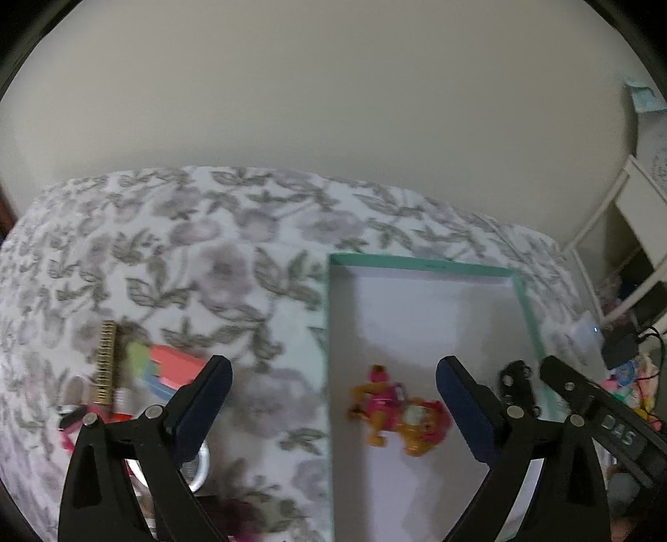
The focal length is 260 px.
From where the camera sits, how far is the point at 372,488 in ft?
0.485

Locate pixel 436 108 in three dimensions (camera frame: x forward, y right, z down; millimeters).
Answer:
(265, 141, -242)

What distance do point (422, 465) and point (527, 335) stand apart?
0.186 metres

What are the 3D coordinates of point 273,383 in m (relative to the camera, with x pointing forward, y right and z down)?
(0.189, -0.046, 0.077)

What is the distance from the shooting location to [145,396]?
6.31 inches

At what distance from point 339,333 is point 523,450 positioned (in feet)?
0.585

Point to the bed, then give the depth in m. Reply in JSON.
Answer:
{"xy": [187, 259], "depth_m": 0.240}

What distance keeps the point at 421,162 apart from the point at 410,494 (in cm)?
40.0

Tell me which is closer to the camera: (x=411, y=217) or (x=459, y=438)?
(x=459, y=438)

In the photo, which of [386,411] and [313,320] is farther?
[313,320]

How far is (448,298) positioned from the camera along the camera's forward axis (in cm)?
25.2

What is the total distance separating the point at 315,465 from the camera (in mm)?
157

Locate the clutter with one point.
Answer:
(106,368)

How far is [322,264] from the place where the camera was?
0.255 meters

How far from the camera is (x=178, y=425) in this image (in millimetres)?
61

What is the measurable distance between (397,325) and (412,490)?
5.87 inches

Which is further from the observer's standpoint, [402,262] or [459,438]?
[402,262]

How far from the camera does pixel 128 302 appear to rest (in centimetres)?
20.3

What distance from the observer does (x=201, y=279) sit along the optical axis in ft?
0.756
